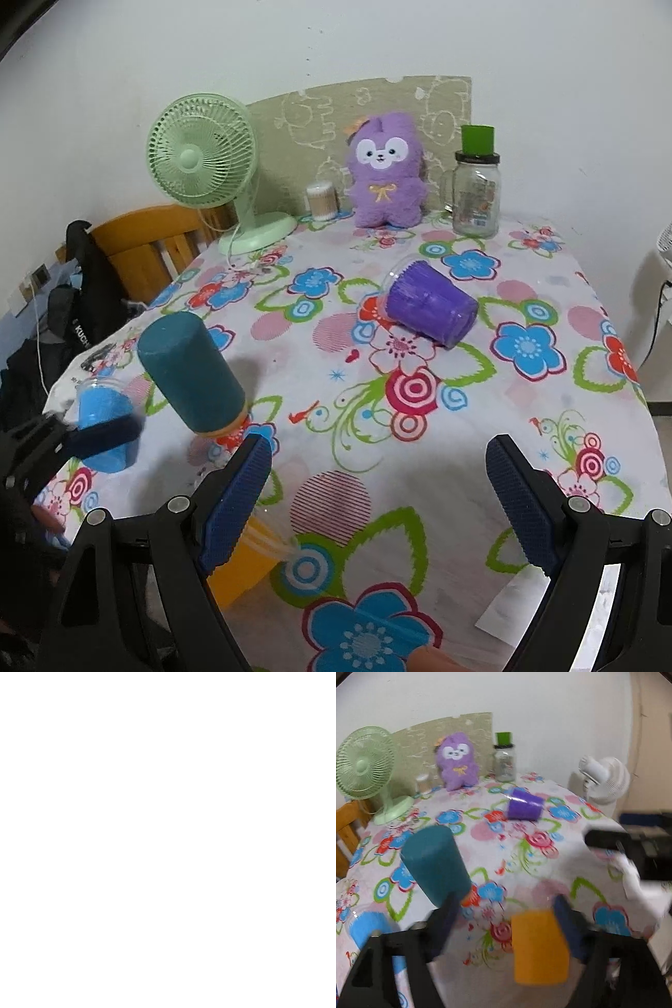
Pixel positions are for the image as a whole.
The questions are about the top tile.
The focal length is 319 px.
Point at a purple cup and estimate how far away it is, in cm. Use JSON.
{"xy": [430, 305], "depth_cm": 28.1}
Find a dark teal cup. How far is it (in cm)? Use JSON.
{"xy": [192, 375], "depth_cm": 20.7}
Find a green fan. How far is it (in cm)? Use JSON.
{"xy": [202, 157], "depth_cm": 37.0}
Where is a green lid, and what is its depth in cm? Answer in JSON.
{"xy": [478, 140], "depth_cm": 37.2}
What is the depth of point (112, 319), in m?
0.766
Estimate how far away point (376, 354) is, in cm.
30.9
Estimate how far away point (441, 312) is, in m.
0.278
